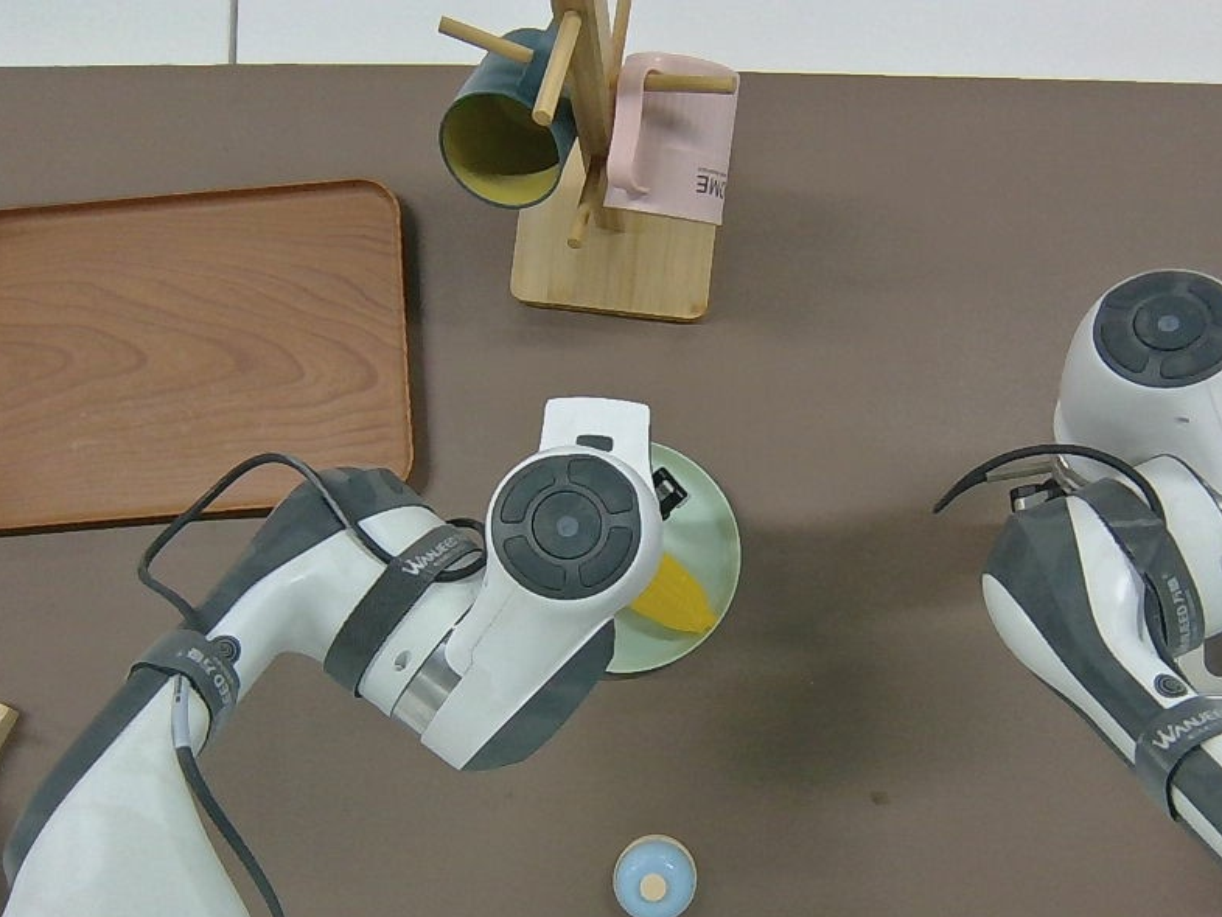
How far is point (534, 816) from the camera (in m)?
0.838
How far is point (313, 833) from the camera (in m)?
0.834
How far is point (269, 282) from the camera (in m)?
0.864
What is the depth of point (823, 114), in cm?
88.3
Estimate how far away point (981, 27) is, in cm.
89.2
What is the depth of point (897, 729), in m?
0.843
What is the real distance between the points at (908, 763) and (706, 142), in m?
0.486
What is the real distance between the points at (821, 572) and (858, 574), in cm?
3.0
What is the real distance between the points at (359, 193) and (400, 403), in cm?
18.2
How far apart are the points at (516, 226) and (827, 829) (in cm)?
54.8
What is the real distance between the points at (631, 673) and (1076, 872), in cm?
38.3
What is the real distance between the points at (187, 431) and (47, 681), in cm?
22.5
